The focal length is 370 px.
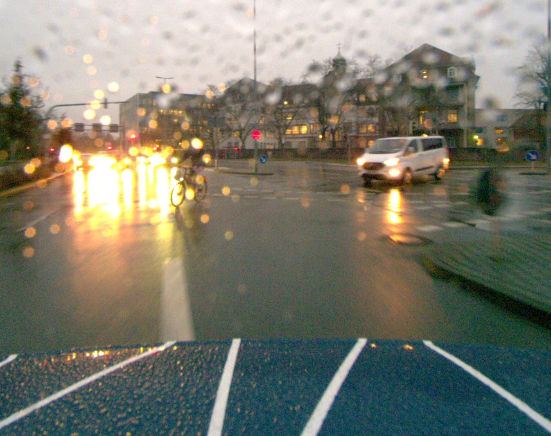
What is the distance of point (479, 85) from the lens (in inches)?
3073

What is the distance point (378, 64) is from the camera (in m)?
63.5

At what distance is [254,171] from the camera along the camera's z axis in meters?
24.2

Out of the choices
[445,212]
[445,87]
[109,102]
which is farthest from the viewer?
[445,87]

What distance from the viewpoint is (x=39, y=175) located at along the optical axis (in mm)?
20598

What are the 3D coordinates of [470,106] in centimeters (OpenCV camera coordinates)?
(3549, -2078, 7018)

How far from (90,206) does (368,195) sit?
30.7 ft

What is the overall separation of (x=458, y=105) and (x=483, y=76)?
21.0 feet

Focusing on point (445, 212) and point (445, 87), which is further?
point (445, 87)

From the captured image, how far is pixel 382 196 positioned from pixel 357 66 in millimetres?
54588

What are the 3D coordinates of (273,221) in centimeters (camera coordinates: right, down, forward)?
(-11, 4, 897)

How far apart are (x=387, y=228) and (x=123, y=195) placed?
34.4 ft

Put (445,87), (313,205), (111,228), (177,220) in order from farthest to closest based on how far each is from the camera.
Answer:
(445,87) → (313,205) → (177,220) → (111,228)

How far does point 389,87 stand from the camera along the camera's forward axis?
236ft

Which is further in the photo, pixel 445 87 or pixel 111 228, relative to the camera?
pixel 445 87

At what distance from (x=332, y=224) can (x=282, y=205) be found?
287 centimetres

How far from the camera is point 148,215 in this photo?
31.9ft

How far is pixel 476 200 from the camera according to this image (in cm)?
475

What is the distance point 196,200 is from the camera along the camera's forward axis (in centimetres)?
1105

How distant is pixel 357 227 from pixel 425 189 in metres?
9.61

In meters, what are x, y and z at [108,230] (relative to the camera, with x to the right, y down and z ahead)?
(-3.73, 0.27, 8.05)

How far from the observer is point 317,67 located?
63189 millimetres

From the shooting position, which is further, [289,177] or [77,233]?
[289,177]
